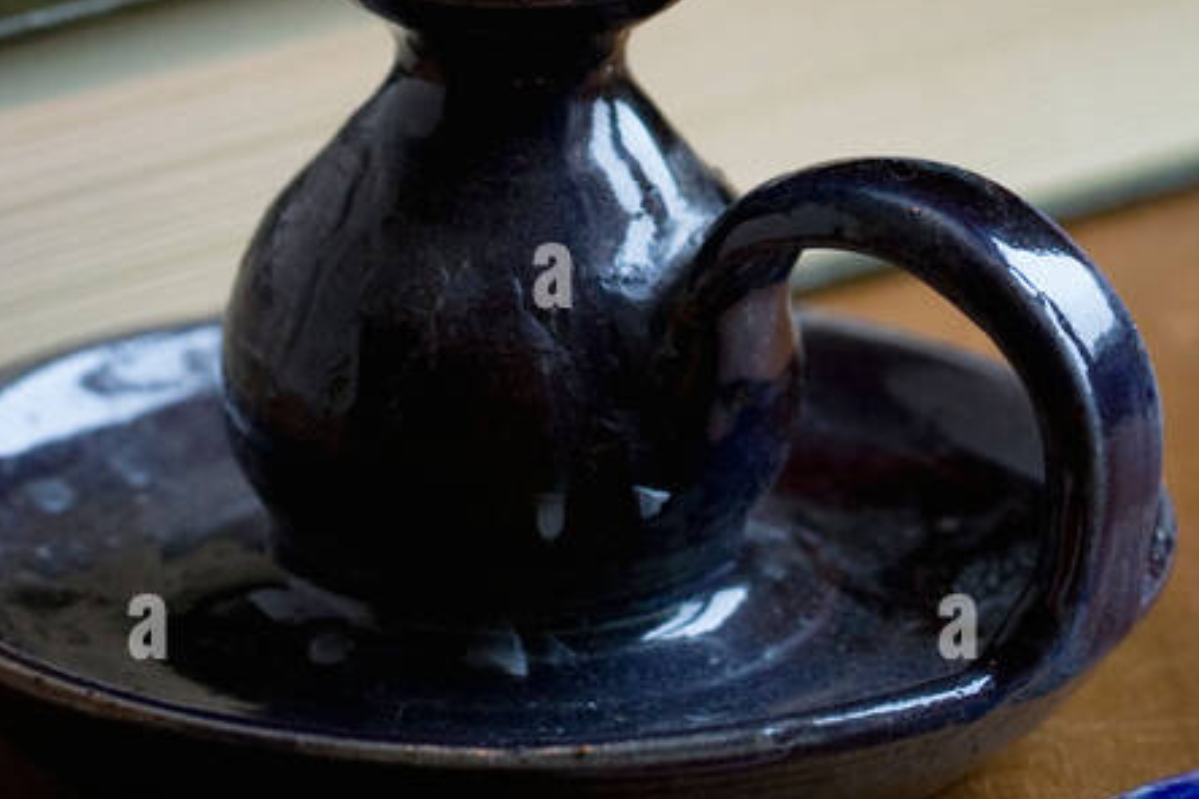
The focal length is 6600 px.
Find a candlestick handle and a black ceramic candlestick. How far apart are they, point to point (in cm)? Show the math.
Candlestick handle: pixel (1035, 354), depth ≈ 63.2 cm
Black ceramic candlestick: pixel (533, 417), depth ≈ 64.7 cm
Offset across the image ≈ 4.9 cm
Depth offset = 64.7 - 63.2 = 1.5 cm
Total distance = sqrt(offset across the image^2 + depth offset^2) = sqrt(4.9^2 + 1.5^2) = 5.1 cm
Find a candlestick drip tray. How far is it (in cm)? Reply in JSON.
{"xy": [465, 735], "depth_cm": 63.6}
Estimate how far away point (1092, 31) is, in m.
0.87
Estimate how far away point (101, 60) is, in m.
0.77
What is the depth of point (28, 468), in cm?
70.4
